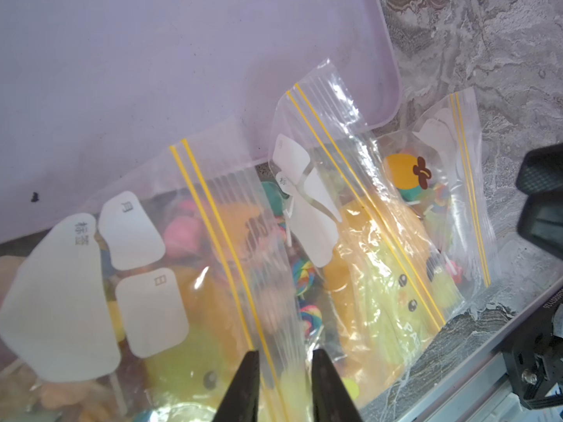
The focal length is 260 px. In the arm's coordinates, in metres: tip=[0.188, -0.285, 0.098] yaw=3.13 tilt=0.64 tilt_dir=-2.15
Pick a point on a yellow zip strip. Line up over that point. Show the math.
Yellow zip strip: at (441, 323)
Spot straight below the gripper: (266, 336)
Gap right in the image: about 0.134 m
Gap up in the image: about -0.017 m, after correcting for the viewing angle (in raw pixels, the point is above the landing spot)
Image right, in the arm's axes = (cos(yaw), sin(yaw)) = (cos(3.13), sin(3.13)) = (-1.000, 0.012)
Image up, in the arm's axes = (-sin(yaw), cos(yaw)) = (-0.012, -1.000)
Move = gap right * image right + gap up * image up = 0.134 * (-1.000, 0.012) + (-0.017) * (-0.012, -1.000) = (-0.134, 0.019) m
Target = tip + move = (0.188, -0.285) + (-0.134, 0.019) = (0.054, -0.266) m
Distance to move = sqrt((-0.134)^2 + 0.019^2) = 0.135 m
Lined up before moving (within 0.02 m)? 0.135 >= 0.02, so no
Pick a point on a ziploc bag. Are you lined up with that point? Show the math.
Ziploc bag: at (374, 255)
Spot straight below the gripper: (266, 336)
Gap right in the image: about 0.071 m
Gap up in the image: about 0.030 m
Image right, in the arm's axes = (cos(yaw), sin(yaw)) = (cos(3.13), sin(3.13)) = (-1.000, 0.012)
Image up, in the arm's axes = (-sin(yaw), cos(yaw)) = (-0.012, -1.000)
Move = gap right * image right + gap up * image up = 0.071 * (-1.000, 0.012) + 0.030 * (-0.012, -1.000) = (-0.071, -0.029) m
Target = tip + move = (0.188, -0.285) + (-0.071, -0.029) = (0.117, -0.314) m
Distance to move = sqrt((-0.071)^2 + (-0.029)^2) = 0.077 m
Lined up (within 0.02 m)? 0.077 >= 0.02, so no
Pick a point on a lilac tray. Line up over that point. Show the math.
Lilac tray: at (65, 79)
Spot straight below the gripper: (266, 336)
Gap right in the image: about -0.098 m
Gap up in the image: about 0.123 m
Image right, in the arm's axes = (cos(yaw), sin(yaw)) = (cos(3.13), sin(3.13)) = (-1.000, 0.012)
Image up, in the arm's axes = (-sin(yaw), cos(yaw)) = (-0.012, -1.000)
Move = gap right * image right + gap up * image up = -0.098 * (-1.000, 0.012) + 0.123 * (-0.012, -1.000) = (0.097, -0.124) m
Target = tip + move = (0.188, -0.285) + (0.097, -0.124) = (0.285, -0.409) m
Distance to move = sqrt(0.097^2 + (-0.124)^2) = 0.157 m
Lined up before moving (within 0.02 m)? 0.157 >= 0.02, so no
